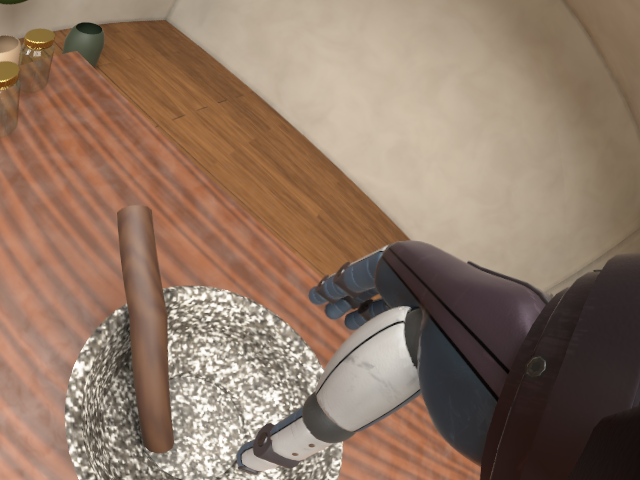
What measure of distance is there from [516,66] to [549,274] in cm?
226.4

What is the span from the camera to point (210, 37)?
100.36 inches

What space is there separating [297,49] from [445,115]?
1.432m

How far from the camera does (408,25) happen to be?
2084 millimetres

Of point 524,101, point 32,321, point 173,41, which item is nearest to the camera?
point 32,321

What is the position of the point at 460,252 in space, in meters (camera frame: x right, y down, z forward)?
(1.490, 0.133, 3.101)

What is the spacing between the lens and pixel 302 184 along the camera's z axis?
7.909 feet

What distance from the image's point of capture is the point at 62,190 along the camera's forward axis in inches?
16.57

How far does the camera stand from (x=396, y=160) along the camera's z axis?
2.786 meters

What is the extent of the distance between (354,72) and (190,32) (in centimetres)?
177.8

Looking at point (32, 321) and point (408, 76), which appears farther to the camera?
point (408, 76)

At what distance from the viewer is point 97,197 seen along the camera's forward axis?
0.468 meters

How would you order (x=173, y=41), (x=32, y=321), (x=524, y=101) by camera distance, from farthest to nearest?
(x=173, y=41), (x=524, y=101), (x=32, y=321)

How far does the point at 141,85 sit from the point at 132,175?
1.808 m

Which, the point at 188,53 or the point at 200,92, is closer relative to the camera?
the point at 200,92

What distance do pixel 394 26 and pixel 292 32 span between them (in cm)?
89.7

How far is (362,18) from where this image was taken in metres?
2.153

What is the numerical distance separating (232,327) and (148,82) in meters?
2.216

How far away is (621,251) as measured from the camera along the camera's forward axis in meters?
2.294

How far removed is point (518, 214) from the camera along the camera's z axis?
8.763ft

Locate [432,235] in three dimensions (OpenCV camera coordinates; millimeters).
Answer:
(1160, -46, 3096)

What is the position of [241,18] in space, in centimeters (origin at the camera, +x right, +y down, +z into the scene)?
(-73.9, -208.5, 238.0)
